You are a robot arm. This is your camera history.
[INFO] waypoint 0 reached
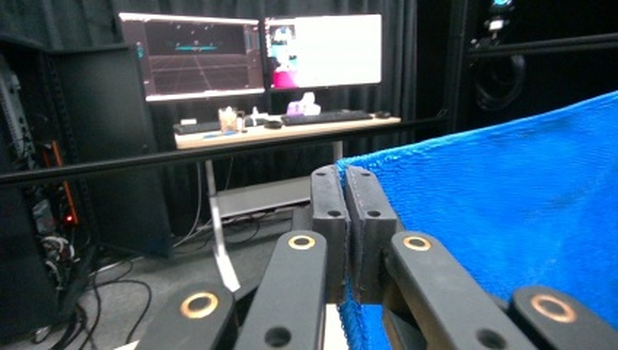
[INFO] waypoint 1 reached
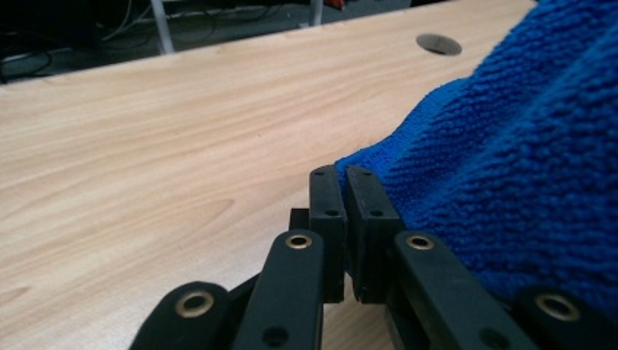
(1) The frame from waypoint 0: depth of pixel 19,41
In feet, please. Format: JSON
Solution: {"value_ft": 4.0}
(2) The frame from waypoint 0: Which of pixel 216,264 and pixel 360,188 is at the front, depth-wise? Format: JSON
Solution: {"value": "pixel 360,188"}
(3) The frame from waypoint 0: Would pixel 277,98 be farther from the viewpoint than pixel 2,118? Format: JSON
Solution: {"value": true}
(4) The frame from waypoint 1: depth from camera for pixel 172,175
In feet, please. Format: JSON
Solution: {"value_ft": 0.6}
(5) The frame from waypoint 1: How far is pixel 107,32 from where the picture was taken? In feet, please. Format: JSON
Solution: {"value_ft": 4.9}
